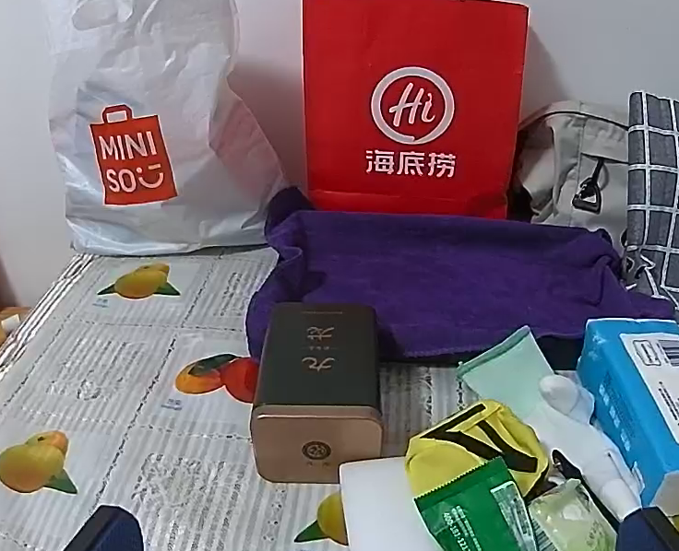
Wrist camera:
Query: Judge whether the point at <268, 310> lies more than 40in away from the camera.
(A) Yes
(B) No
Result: (B) No
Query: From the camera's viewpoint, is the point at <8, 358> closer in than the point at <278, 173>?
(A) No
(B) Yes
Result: (B) Yes
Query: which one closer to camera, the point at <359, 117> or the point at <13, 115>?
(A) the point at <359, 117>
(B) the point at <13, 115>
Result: (A) the point at <359, 117>
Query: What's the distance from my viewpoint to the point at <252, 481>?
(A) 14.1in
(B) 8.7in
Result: (A) 14.1in
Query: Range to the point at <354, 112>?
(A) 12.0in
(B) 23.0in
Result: (B) 23.0in
